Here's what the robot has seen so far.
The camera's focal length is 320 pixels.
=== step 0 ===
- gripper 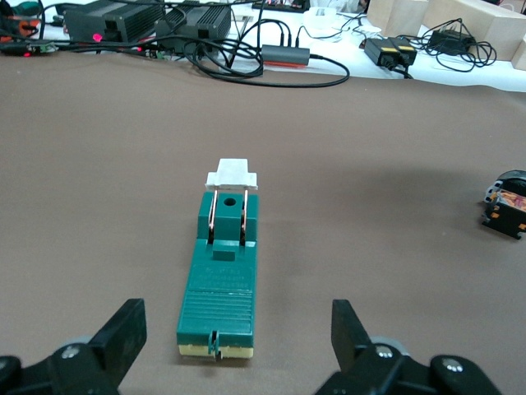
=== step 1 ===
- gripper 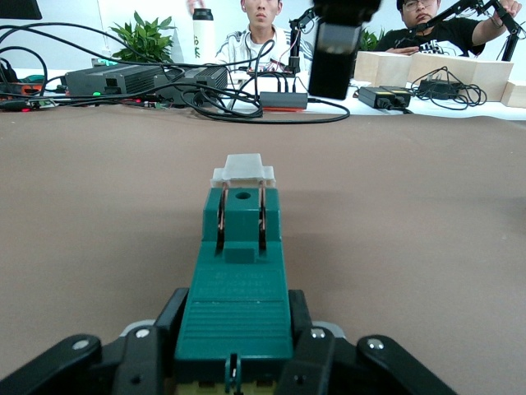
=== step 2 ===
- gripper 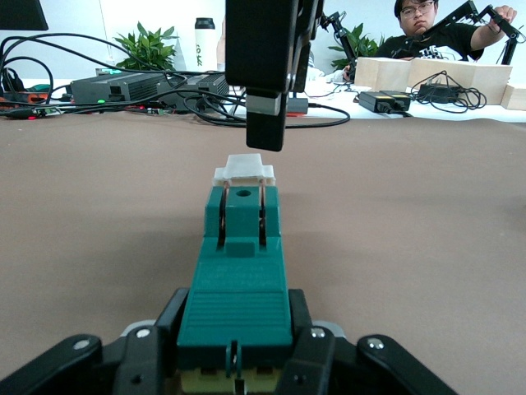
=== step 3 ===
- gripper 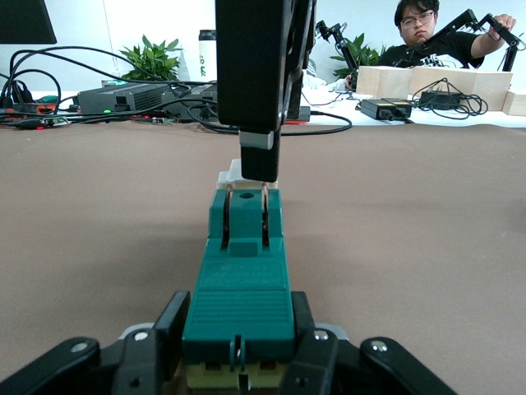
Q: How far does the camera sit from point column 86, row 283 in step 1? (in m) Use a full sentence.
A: Point column 86, row 283 in step 1 lies at roughly 0.183 m from the camera.
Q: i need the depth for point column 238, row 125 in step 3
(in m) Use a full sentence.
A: The range from the camera to point column 238, row 125 in step 3 is 0.155 m.
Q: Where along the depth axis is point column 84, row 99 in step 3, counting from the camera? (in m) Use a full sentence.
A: Point column 84, row 99 in step 3 appears at a camera distance of 0.661 m.
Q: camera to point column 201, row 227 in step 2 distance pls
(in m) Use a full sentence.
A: Seen from the camera, point column 201, row 227 in step 2 lies at a depth of 0.243 m.
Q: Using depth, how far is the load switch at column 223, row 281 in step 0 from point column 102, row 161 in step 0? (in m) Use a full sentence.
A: The actual distance between the load switch at column 223, row 281 in step 0 and point column 102, row 161 in step 0 is close to 0.221 m.
